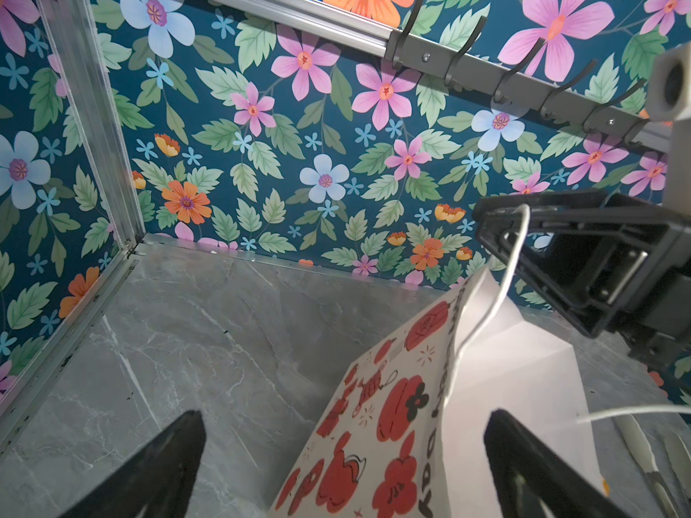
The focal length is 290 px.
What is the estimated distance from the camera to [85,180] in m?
0.464

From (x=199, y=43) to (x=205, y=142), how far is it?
0.428 ft

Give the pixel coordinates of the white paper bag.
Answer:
[514, 381]

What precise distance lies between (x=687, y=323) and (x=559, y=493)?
0.452 ft

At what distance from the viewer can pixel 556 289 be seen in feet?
0.530

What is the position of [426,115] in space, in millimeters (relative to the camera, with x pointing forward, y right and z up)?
(459, 127, 211)

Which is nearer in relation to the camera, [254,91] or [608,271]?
[608,271]

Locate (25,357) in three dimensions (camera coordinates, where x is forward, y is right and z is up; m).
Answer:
(0.408, -0.452, -0.130)

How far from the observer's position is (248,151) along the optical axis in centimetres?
49.1

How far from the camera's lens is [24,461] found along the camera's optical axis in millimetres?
309

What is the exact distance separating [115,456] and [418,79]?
596mm

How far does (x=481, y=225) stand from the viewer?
17.4cm

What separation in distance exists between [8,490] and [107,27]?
1.689ft

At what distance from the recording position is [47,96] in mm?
378

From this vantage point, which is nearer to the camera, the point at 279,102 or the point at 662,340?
the point at 662,340

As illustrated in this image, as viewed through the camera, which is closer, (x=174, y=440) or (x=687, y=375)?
(x=174, y=440)

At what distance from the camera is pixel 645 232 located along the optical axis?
13.9 cm

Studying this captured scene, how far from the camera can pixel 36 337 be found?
1.382ft
